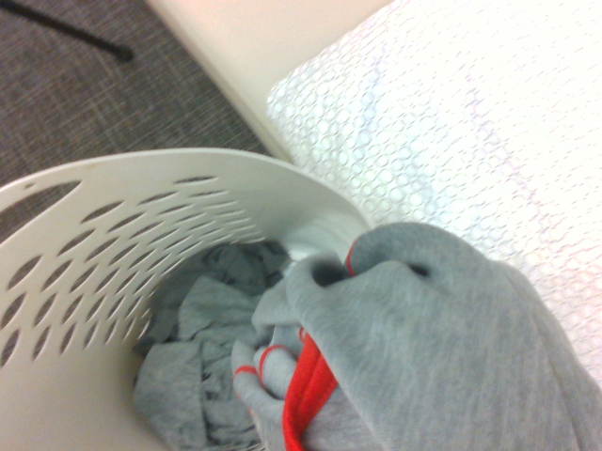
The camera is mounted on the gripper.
[request] In this picture, how far from the camera is the laundry bag at 113,220? Use a full sentence.
[reply] The laundry bag at 113,220 appears at a camera distance of 64.5cm.
[request] Measured from the camera, is the spot at pixel 42,114 farther than the spot at pixel 182,320? (Y/N)
[reply] Y
[request] Judging by depth only, is the spot at pixel 238,300 nearer to the viewer than the spot at pixel 355,148? (Y/N)
[reply] N
[request] Range to the spot at pixel 450,209? Use a full sentence.
[reply] The image puts the spot at pixel 450,209 at a depth of 64.5cm.
